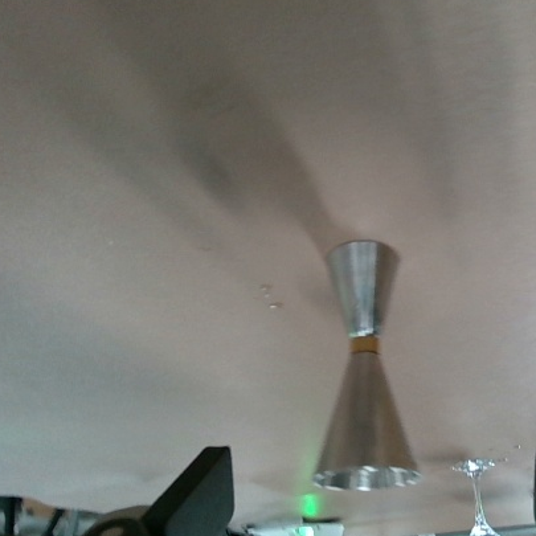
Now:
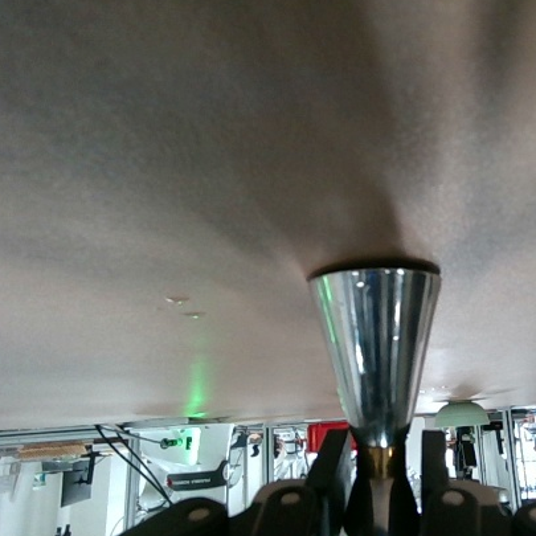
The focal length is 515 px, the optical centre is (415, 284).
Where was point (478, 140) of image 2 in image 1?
[365, 146]
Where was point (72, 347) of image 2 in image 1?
[209, 352]
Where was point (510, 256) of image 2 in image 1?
[435, 227]
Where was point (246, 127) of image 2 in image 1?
[274, 153]
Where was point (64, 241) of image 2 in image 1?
[210, 233]
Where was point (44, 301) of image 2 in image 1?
[198, 291]
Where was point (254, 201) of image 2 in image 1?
[287, 195]
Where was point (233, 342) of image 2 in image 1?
[307, 344]
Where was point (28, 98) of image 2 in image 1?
[203, 150]
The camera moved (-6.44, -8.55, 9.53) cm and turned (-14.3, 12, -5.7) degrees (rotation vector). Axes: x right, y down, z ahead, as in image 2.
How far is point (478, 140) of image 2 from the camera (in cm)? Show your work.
In image 1: (365, 146)
Lens distortion: small
Without the rotation = (365, 146) rotated by (14.3, -12, 5.7) degrees = (263, -26)
Parallax in x = 263 − 478 = -215 px
Pixels from centre = 263 − 415 = -152 px
Depth = (focal length × move right − pixels from centre × move ahead) ÷ parallax = (515 × (-6.44) − (-152) × 9.53) ÷ (-215) = (-3316.6 − (-1448.56)) ÷ (-215) = -1868.04 ÷ (-215) = 8.7 cm
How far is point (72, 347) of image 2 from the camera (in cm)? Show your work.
In image 1: (209, 352)
Lens distortion: small
Without the rotation = (209, 352) rotated by (14.3, -12, 5.7) degrees = (69, 194)
Parallax in y = 194 − 347 = -153 px
Pixels from centre = 194 − 284 = -90 px
Depth = (focal length × move down − pixels from centre × move ahead) ÷ parallax = (515 × (-8.55) − (-90) × 9.53) ÷ (-153) = (-4403.25 − (-857.7)) ÷ (-153) = -3545.55 ÷ (-153) = 23.2 cm
